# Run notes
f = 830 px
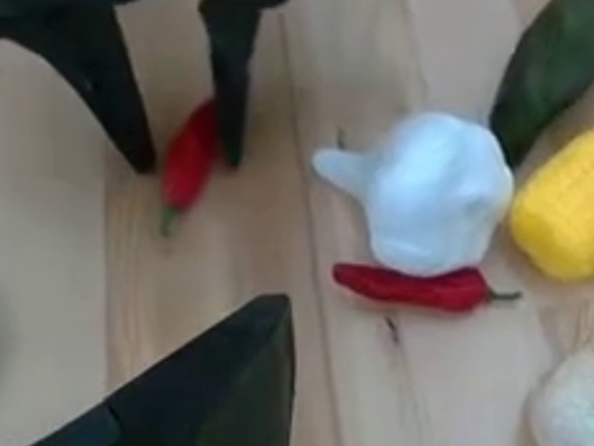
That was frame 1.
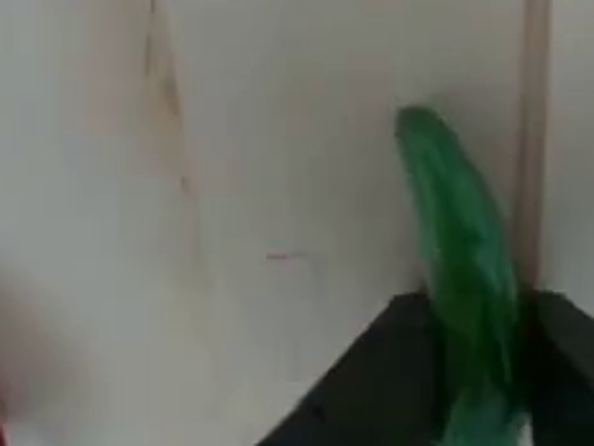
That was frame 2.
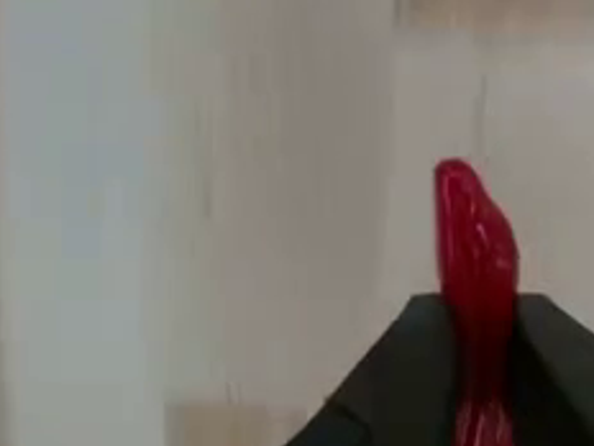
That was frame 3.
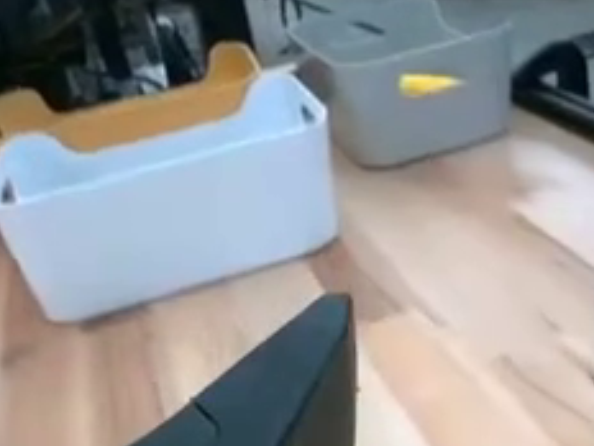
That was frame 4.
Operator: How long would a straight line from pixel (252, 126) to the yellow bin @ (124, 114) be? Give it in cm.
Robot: 8.8
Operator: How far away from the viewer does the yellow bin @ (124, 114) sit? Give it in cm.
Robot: 58.0
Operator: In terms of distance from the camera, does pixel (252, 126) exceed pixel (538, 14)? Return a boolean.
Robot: false
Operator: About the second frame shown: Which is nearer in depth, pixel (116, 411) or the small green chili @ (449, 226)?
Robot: small green chili @ (449, 226)
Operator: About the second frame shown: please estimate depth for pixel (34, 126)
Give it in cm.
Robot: 10.6
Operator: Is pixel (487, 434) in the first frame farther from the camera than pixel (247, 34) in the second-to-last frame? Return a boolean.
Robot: true
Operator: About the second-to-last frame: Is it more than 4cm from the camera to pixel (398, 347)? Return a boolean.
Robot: true
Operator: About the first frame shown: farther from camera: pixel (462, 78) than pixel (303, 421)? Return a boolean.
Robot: true
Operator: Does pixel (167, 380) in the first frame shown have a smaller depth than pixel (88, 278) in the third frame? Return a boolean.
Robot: true
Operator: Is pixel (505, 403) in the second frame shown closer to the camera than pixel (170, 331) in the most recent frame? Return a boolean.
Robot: true
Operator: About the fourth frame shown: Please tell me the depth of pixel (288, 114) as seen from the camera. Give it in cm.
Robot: 58.2
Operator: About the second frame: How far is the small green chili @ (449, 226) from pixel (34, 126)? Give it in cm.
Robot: 5.2
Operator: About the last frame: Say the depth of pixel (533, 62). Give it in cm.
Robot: 66.0
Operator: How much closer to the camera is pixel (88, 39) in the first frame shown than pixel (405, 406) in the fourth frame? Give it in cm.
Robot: 7.1
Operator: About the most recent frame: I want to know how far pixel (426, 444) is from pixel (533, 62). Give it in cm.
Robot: 41.9
